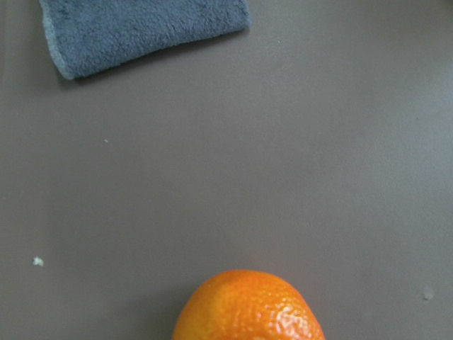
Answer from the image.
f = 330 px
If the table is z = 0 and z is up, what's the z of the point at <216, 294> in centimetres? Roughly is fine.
4 centimetres.
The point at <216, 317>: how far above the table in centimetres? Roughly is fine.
5 centimetres.
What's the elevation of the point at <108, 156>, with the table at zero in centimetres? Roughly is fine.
0 centimetres.
